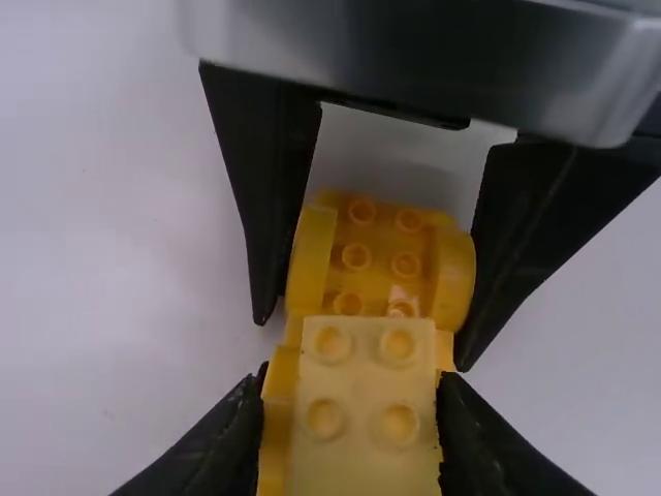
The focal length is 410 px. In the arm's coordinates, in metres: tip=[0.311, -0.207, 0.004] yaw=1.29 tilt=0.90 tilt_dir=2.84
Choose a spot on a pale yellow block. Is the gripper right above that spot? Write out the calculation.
Pale yellow block: pixel (364, 414)
Spot straight below the gripper: (341, 398)
Gap right in the image ~ 0.005 m
Gap up in the image ~ -0.004 m
Image right, in the arm's axes = (cos(yaw), sin(yaw)) = (cos(1.29), sin(1.29)) = (0.277, 0.961)
Image up, in the arm's axes = (-sin(yaw), cos(yaw)) = (-0.961, 0.277)
Move = gap right * image right + gap up * image up = 0.005 * (0.277, 0.961) + (-0.004) * (-0.961, 0.277) = (0.005, 0.004) m
Target = tip + move = (0.311, -0.207) + (0.005, 0.004) = (0.316, -0.203) m
Distance to move = sqrt(0.005**2 + 0.004**2) = 0.006 m
Lined up (within 0.02 m)? 0.006 < 0.02, so yes
